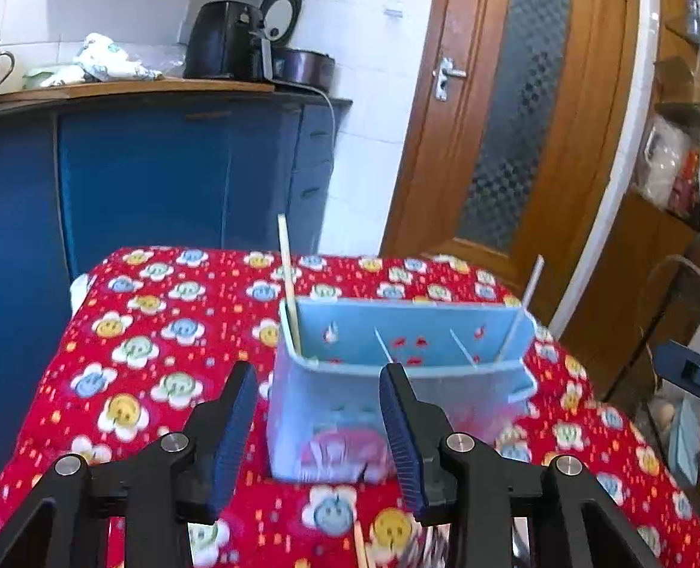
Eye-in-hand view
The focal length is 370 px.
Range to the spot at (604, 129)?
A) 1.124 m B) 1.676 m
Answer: A
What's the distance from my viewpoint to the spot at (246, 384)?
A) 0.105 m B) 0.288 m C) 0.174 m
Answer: A
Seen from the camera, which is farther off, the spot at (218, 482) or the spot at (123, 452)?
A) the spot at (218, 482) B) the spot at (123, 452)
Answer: B
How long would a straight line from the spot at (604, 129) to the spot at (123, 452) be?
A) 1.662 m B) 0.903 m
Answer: A
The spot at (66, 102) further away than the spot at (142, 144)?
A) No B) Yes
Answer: A
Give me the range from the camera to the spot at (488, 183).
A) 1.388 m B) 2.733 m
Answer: A
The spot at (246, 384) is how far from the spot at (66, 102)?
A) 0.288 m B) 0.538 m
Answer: B
